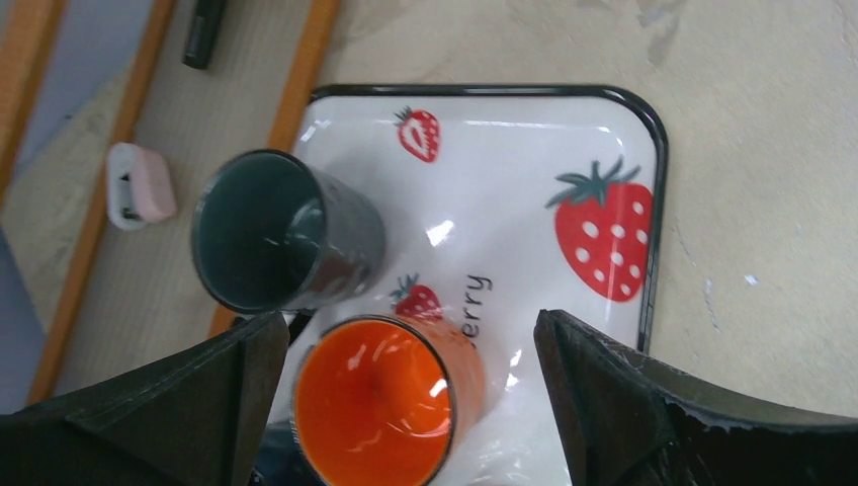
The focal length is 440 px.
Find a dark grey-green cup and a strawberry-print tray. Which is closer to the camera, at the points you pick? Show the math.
Dark grey-green cup: at (287, 233), depth ≈ 32.0 cm
Strawberry-print tray: at (508, 174), depth ≈ 28.6 cm
Compare the depths: 28.6 < 32.0
Closer: strawberry-print tray
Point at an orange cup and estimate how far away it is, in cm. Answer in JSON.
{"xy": [389, 399], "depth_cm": 28.1}
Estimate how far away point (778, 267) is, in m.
0.24
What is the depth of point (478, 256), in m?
0.29
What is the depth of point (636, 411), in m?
0.08
